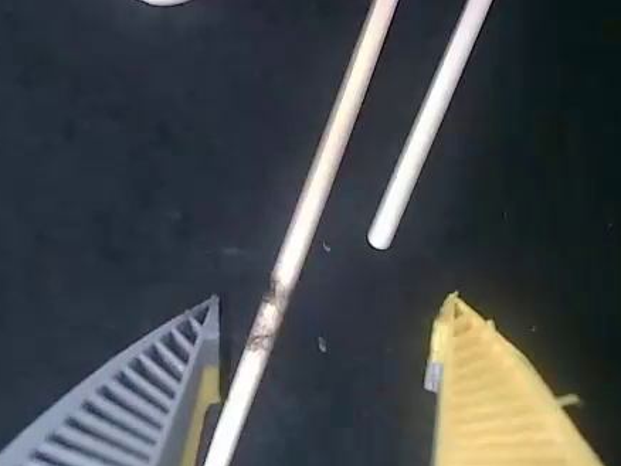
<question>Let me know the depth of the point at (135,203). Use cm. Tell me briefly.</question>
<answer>Maybe 18.4 cm.</answer>
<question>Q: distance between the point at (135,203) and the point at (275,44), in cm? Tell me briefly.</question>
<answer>Close to 6.1 cm.</answer>
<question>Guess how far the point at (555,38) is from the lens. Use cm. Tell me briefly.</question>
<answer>Its depth is about 17.0 cm.</answer>
